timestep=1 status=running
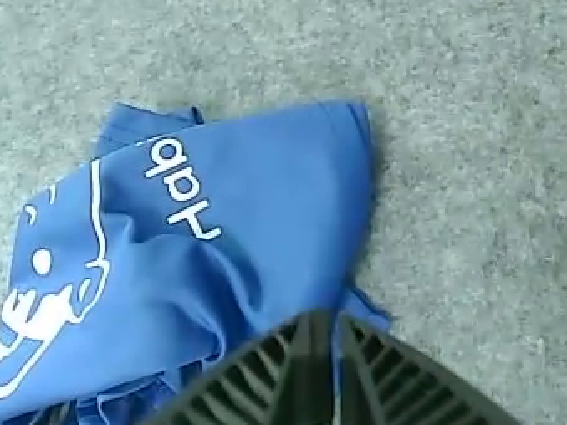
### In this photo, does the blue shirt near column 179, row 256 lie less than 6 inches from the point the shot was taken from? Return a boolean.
false

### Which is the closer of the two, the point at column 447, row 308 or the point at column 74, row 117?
The point at column 447, row 308 is nearer.

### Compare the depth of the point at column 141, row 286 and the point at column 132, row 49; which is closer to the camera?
The point at column 141, row 286 is the nearer one.

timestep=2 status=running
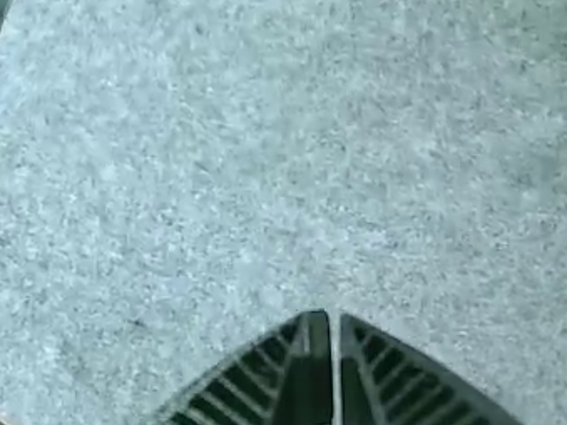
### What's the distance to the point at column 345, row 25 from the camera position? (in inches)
It's roughly 13.5 inches from the lens.

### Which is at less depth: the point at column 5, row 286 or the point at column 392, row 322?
It's the point at column 392, row 322.

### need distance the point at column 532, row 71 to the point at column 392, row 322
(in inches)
Around 4.6 inches.

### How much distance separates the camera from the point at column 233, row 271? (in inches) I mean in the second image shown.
The depth is 13.9 inches.

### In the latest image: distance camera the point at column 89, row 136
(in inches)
16.1 inches.

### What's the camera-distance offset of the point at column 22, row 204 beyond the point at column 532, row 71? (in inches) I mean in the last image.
Something like 5.1 inches.

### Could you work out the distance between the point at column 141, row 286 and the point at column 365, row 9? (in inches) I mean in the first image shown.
approx 6.8 inches

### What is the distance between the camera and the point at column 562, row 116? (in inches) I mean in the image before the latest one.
12.7 inches from the camera.

